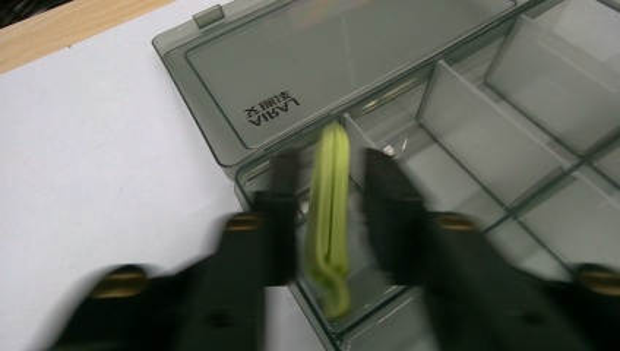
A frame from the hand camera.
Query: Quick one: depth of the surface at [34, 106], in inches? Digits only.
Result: 7.6
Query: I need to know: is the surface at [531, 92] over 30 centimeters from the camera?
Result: No
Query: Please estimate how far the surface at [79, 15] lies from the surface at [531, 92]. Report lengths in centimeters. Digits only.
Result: 33.1
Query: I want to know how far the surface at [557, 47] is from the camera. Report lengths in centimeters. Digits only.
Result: 13.4
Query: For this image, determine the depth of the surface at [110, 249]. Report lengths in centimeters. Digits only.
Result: 14.8
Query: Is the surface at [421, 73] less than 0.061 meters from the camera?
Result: No
